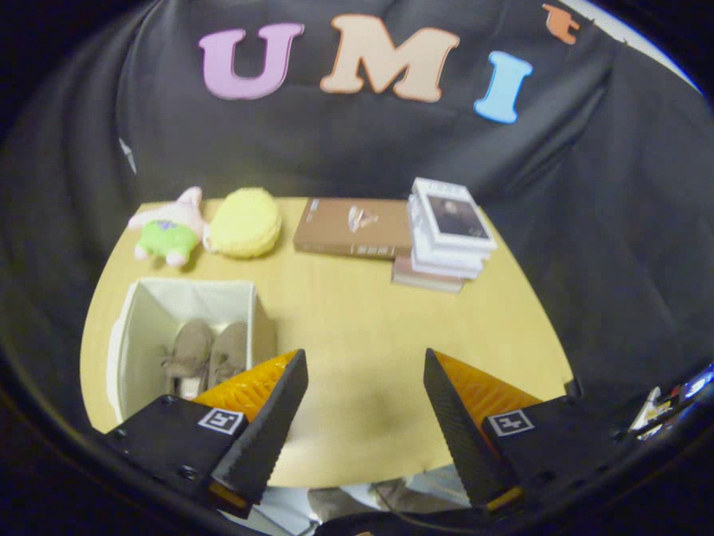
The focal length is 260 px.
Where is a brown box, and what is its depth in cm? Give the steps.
Position in the image: (358, 228)
Endpoints: (297, 227), (409, 229)
Apparent size = √((409 - 297)² + (229 - 227)²) = 112 px
Physical size ≈ 25.8 cm
Depth = focal length · physical size / apparent size = 260 · 25.8 / 112 = 59.9 cm
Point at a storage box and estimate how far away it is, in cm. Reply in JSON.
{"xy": [166, 300], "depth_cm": 31.3}
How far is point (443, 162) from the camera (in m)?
0.823
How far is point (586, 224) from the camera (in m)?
0.802
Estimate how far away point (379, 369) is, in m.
0.421
